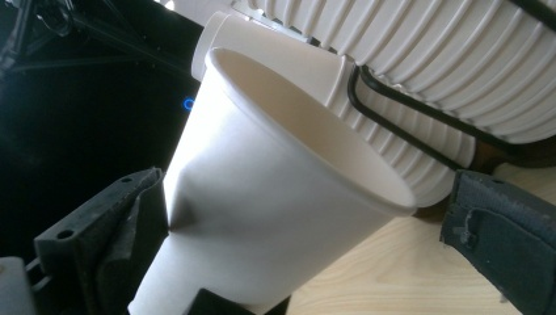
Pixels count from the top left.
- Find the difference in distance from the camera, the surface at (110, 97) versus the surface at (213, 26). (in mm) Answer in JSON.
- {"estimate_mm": 1327}
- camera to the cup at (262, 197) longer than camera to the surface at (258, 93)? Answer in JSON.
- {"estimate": false}
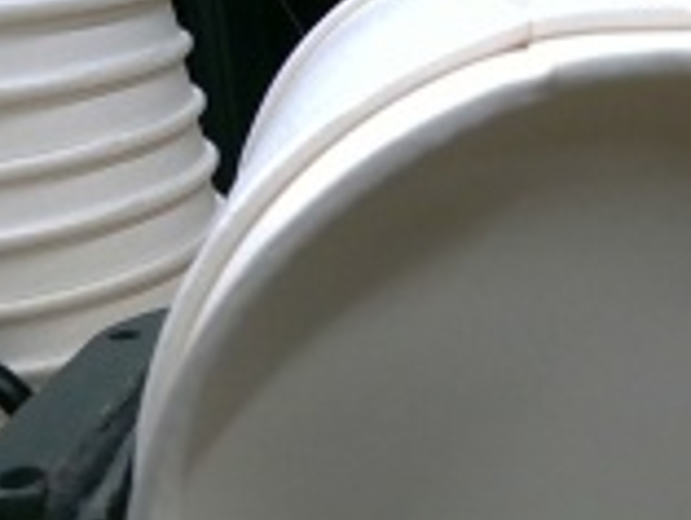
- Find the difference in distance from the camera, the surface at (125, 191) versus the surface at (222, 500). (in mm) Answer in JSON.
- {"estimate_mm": 132}
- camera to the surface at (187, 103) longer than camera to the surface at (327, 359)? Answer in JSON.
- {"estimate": true}
